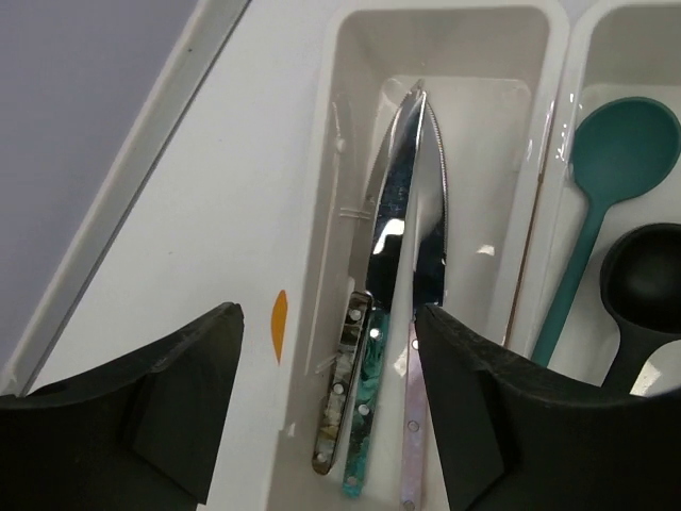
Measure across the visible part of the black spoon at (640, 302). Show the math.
Actual span ≈ 6.3 cm
Endpoints: (640, 227), (640, 369)
Span in pixels = 369 - 227 = 142 px
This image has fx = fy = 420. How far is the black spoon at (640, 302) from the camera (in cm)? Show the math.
Distance from the camera = focal length * actual span / span in pixels = 420 * 6.3 / 142 = 18.6 cm
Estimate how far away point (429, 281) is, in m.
0.225
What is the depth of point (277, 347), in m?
0.272
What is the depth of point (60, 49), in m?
0.239
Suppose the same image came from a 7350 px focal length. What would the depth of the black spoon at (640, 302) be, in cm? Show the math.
Distance from the camera = focal length * actual span / span in pixels = 7350 * 6.3 / 142 = 326.1 cm
